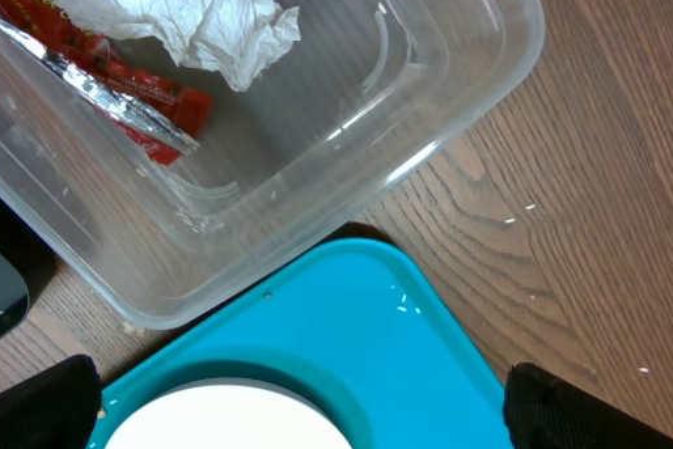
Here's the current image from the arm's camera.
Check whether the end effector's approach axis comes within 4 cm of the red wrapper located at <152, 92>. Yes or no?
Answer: no
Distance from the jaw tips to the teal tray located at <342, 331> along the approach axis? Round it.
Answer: around 6 in
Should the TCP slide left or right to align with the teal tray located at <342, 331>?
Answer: right
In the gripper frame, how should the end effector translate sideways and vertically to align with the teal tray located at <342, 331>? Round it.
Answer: right 1 in, down 5 in
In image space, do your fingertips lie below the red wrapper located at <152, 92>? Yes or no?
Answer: yes
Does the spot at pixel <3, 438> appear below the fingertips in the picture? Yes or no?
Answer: yes
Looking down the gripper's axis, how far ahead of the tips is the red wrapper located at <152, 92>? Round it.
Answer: around 6 in
